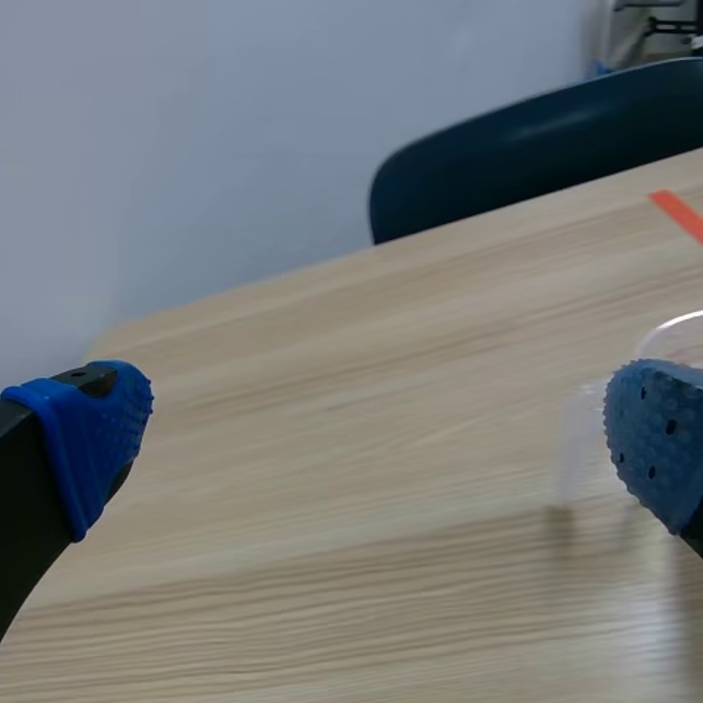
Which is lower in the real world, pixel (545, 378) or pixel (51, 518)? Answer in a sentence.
It's pixel (545, 378).

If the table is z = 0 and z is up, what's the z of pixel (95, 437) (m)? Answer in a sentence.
It's 0.262 metres up.

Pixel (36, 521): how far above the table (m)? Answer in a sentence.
Its height is 0.261 metres.

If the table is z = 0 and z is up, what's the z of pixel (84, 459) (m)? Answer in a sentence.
Its height is 0.261 metres.

